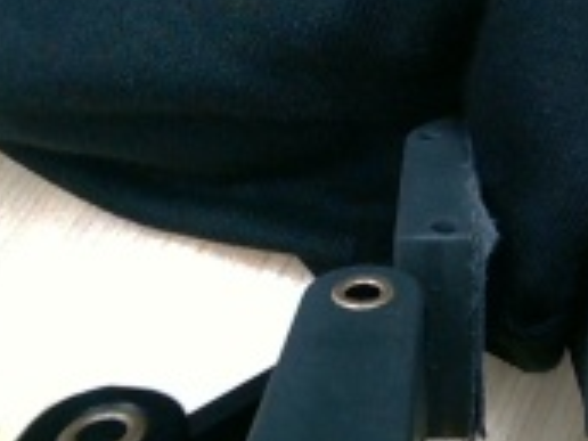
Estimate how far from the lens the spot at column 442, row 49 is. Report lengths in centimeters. 9.2 centimeters
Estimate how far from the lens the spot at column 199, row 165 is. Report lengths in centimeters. 10.9 centimeters
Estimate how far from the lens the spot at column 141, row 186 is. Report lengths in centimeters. 11.7 centimeters
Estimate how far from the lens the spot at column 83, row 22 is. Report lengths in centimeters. 10.3 centimeters
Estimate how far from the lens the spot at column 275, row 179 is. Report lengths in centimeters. 10.9 centimeters
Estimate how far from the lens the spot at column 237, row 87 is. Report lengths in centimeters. 9.8 centimeters
